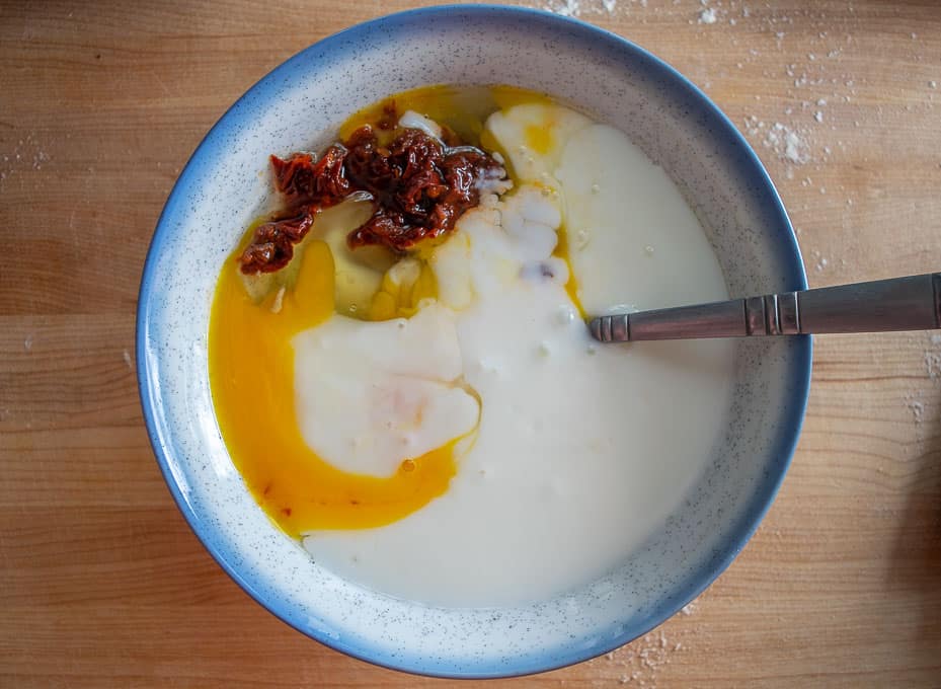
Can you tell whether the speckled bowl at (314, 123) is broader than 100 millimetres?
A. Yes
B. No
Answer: A
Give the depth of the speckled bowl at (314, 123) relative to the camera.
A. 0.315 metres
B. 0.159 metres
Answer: A
